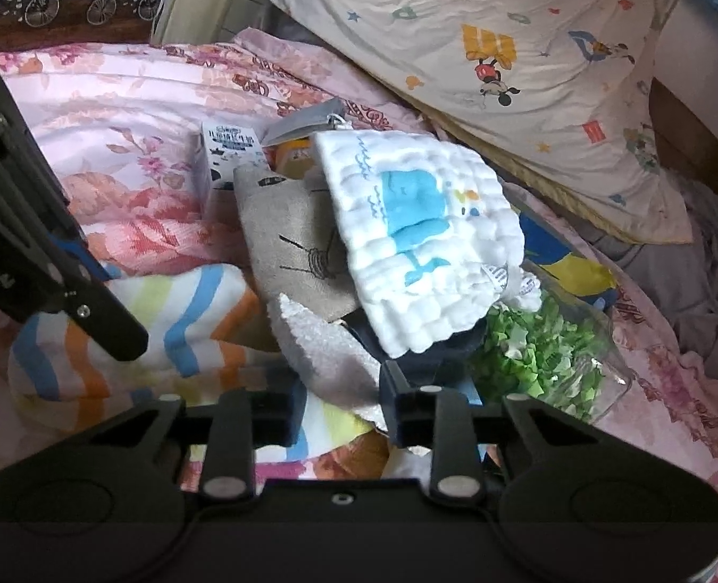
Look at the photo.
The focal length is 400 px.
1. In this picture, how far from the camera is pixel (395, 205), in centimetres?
19.4
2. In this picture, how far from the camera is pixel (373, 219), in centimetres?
18.6
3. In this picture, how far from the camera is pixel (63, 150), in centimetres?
23.6
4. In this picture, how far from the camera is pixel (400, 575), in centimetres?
4.0
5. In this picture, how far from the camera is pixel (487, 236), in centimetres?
21.4
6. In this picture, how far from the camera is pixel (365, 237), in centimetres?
18.1
